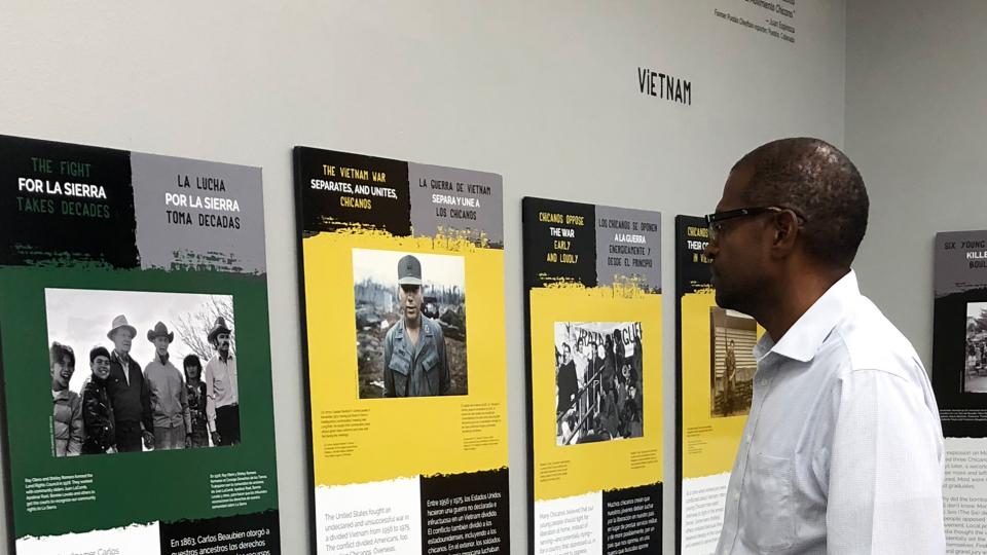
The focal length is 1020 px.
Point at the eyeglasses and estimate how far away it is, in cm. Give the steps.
Pixel: (743, 213)
Opposite edges: (706, 223), (807, 218)
Span in the image = √((807 - 706)² + (223 - 218)²) = 101 px
Actual span ≈ 12.9 cm
Depth = focal length × actual span / span in the image = 1020 × 12.9 / 101 = 130.3 cm
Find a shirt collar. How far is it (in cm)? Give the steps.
Pixel: (812, 324)
Opposite edges: (758, 361), (856, 285)
Span in the image = √((856 - 758)² + (361 - 285)²) = 124 px
Actual span ≈ 14.6 cm
Depth = focal length × actual span / span in the image = 1020 × 14.6 / 124 = 120.1 cm
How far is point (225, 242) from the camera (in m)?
1.226
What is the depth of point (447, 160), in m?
1.451
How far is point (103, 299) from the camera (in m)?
1.144
